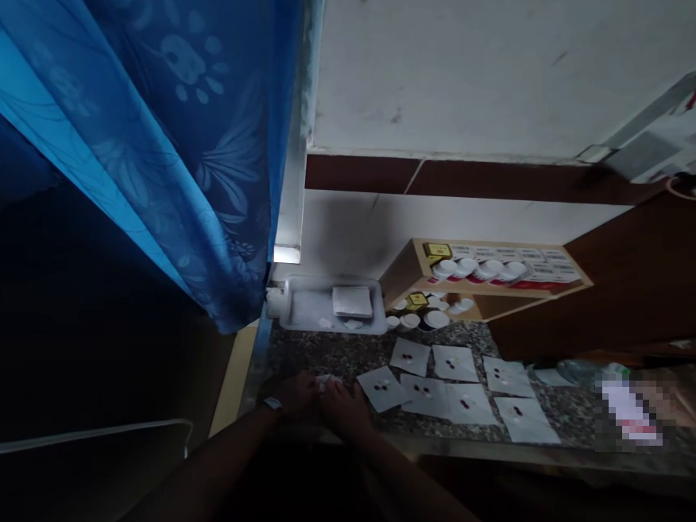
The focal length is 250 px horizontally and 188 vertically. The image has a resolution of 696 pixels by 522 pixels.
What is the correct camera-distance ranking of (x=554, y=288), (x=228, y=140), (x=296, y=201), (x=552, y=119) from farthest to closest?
(x=554, y=288), (x=296, y=201), (x=552, y=119), (x=228, y=140)

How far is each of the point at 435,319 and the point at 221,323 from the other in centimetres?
60.8

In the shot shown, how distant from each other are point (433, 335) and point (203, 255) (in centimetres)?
63.8

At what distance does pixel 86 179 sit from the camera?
27.6 cm

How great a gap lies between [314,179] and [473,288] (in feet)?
1.42

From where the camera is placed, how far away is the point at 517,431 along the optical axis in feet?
2.01

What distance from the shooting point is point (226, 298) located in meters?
0.64

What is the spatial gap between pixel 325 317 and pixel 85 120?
2.175 feet

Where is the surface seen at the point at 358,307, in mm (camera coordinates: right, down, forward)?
(23, 167, 703)

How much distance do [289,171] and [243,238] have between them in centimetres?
19.9

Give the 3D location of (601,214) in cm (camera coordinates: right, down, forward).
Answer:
(42.4, -10.5, 53.3)

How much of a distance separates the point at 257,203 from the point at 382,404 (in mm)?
621

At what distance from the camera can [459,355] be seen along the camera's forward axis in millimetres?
704

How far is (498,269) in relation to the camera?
539 millimetres

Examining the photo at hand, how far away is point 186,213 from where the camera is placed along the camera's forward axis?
352 mm

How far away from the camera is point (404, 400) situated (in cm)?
60.2

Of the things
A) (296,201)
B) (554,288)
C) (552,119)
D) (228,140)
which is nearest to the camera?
(228,140)

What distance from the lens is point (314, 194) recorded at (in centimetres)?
43.4

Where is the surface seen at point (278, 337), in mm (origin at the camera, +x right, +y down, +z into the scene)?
(-185, 270, 639)

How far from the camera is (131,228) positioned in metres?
0.38

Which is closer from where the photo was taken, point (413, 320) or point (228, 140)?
point (228, 140)

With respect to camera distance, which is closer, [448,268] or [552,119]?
[552,119]

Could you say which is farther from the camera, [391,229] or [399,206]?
[391,229]
